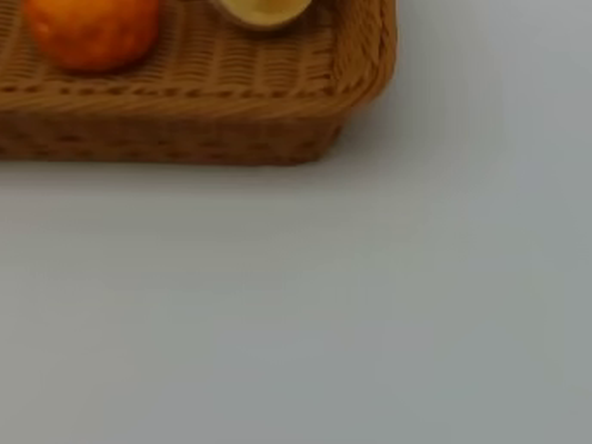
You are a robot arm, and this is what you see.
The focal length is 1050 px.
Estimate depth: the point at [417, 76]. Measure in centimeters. 61.4
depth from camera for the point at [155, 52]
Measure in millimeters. 631
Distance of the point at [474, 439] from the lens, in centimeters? 44.0
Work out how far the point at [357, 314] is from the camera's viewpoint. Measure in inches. 19.3
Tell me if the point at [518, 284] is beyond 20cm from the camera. yes
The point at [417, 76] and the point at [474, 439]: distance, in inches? 9.8
